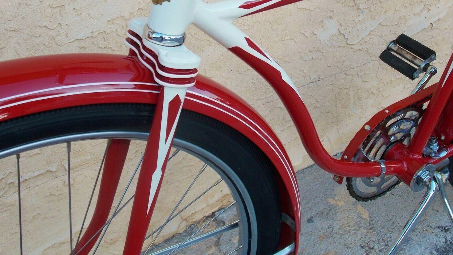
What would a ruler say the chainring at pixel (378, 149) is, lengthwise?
6.9 inches
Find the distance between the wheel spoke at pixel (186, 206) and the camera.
40.7 inches
